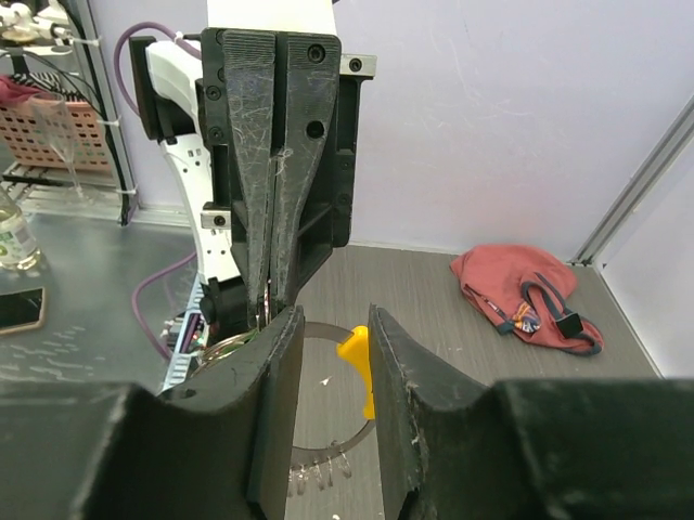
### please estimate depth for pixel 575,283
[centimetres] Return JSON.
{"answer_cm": 85.8}

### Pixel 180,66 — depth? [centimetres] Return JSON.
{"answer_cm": 42.4}

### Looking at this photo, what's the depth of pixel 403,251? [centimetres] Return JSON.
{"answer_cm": 89.6}

